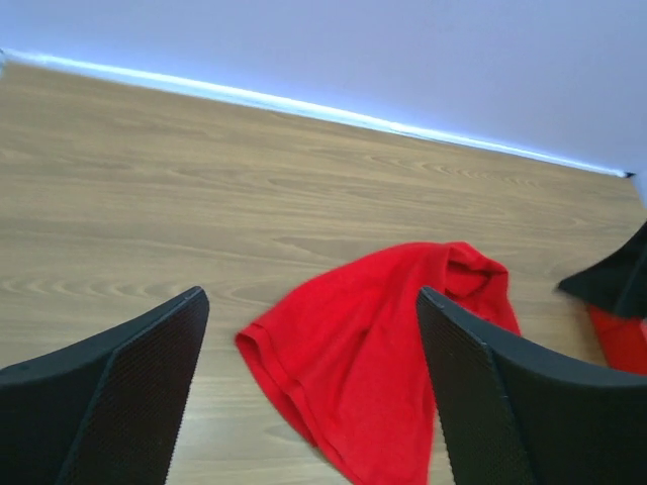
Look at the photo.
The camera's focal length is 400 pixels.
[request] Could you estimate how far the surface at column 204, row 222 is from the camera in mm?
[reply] The distance from the camera to the surface at column 204, row 222 is 481 mm.
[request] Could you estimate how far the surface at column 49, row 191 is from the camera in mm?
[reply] The distance from the camera to the surface at column 49, row 191 is 445 mm.
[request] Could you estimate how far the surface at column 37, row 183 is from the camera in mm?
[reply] The distance from the camera to the surface at column 37, row 183 is 446 mm.
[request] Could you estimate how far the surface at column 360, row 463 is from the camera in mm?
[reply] The distance from the camera to the surface at column 360, row 463 is 392 mm.
